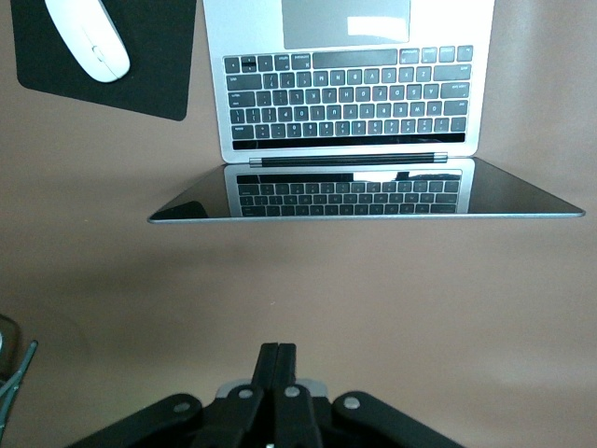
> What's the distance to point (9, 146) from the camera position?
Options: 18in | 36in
18in
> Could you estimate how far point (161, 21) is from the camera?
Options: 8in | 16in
16in
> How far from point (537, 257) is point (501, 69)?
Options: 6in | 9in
9in
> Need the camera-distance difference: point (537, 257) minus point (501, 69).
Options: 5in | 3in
3in
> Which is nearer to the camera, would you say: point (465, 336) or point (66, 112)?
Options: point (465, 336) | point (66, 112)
point (66, 112)
